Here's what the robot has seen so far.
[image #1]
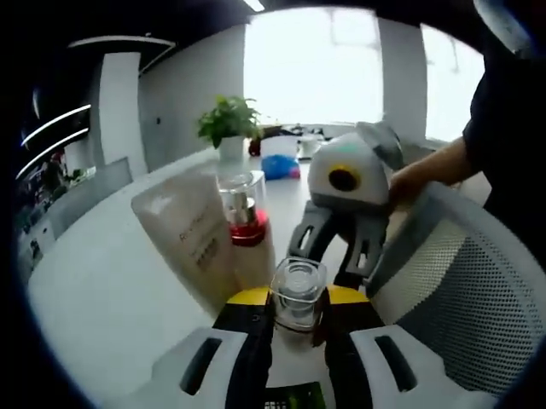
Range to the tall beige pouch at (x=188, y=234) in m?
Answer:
0.08 m.
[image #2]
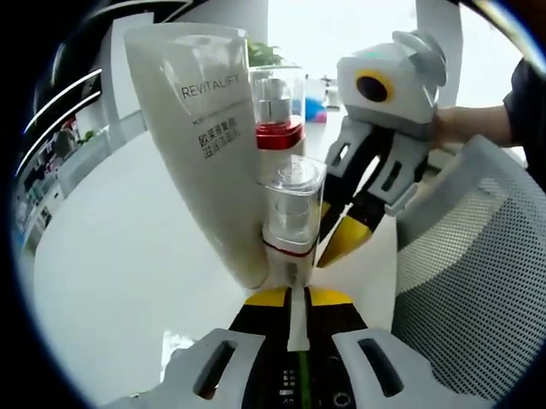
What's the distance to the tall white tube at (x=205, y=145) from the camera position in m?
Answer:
0.05 m.
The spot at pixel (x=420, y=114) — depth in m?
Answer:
0.08 m.
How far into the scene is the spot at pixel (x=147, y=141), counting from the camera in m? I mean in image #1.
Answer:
2.11 m.
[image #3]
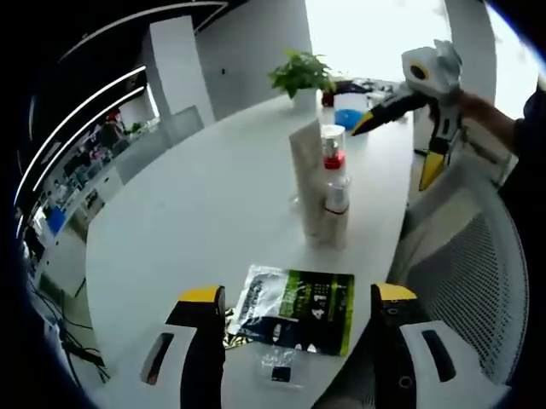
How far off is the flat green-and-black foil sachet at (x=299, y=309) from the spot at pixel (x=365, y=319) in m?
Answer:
0.09 m.
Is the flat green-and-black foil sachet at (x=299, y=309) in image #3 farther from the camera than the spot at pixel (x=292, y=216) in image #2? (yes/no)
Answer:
Yes.
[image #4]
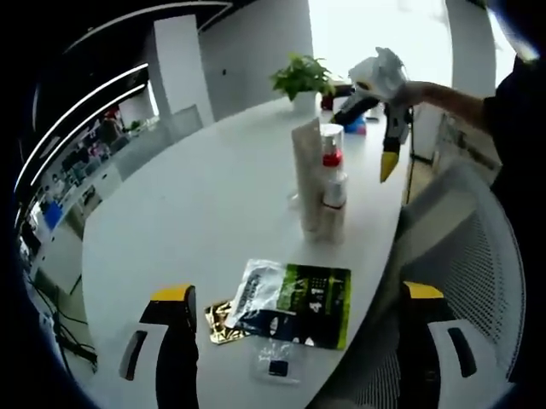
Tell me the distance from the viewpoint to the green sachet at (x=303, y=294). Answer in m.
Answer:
0.23 m.
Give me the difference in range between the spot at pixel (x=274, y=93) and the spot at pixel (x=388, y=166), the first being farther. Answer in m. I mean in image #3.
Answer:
1.81 m.
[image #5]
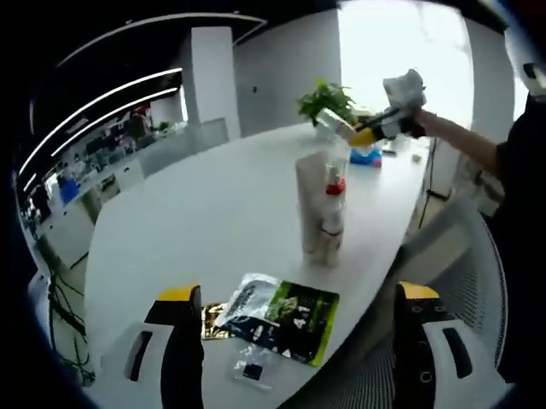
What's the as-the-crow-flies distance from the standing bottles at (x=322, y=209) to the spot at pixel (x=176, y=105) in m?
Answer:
5.56 m.
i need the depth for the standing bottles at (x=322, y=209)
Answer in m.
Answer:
0.25 m.
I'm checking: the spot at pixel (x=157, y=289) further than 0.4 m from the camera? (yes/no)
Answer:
No.
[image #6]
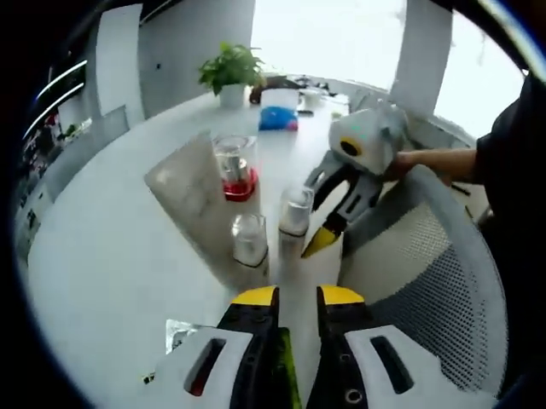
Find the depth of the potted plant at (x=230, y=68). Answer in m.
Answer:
0.61 m.
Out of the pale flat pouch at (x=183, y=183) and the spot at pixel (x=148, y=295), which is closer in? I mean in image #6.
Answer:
The pale flat pouch at (x=183, y=183).
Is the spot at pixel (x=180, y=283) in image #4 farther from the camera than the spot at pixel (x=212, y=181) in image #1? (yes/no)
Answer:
Yes.
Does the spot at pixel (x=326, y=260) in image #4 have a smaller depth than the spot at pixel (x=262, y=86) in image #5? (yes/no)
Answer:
Yes.
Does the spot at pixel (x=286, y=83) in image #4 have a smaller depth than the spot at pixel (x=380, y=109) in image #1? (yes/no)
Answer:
Yes.
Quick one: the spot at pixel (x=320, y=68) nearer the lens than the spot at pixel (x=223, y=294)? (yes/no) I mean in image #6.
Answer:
No.
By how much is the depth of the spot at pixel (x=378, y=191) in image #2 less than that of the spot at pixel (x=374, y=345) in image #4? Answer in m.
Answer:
0.04 m.
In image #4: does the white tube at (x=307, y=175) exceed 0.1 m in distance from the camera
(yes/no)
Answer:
Yes.
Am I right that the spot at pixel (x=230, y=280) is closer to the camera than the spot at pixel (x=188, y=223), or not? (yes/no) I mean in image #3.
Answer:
Yes.
